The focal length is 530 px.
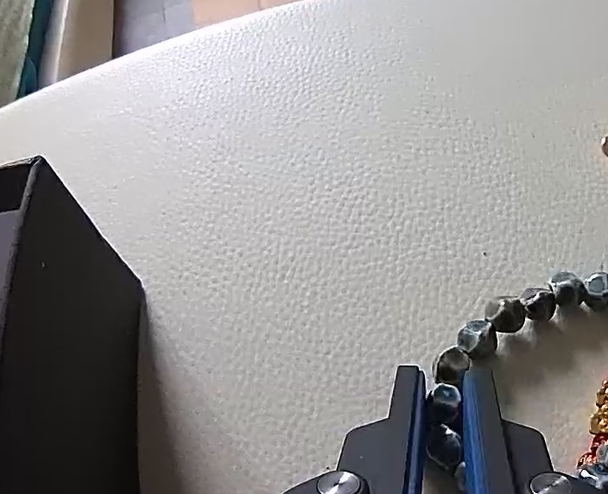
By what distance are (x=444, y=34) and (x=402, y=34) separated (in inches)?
0.61

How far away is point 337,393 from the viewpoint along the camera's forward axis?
5.01 inches

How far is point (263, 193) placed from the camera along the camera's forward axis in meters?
0.158

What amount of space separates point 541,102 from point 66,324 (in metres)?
0.154

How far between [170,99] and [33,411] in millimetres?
128

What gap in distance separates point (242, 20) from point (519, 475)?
189 millimetres

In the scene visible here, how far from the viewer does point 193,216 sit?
0.520 ft

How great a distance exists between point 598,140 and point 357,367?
105 millimetres

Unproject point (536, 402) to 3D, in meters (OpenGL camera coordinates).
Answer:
(0.055, -0.039, -0.117)

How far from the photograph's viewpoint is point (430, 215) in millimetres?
147

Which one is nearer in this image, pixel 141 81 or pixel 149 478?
pixel 149 478

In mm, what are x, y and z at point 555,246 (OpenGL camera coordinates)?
(69, 0, -136)

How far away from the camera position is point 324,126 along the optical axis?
167mm

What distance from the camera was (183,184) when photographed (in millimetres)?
165

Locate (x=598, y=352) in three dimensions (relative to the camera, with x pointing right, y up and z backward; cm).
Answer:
(7.4, -2.8, -12.0)

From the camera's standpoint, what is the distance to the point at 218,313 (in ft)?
0.467

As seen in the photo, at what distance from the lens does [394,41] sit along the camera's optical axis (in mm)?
183

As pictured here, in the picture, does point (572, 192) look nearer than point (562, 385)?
No

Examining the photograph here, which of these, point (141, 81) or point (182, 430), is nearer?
point (182, 430)

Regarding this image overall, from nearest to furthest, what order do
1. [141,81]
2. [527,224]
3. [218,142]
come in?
1. [527,224]
2. [218,142]
3. [141,81]

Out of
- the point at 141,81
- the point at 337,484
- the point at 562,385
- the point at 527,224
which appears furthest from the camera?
the point at 141,81

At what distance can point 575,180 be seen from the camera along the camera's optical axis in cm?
14.4

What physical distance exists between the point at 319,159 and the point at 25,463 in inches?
4.63
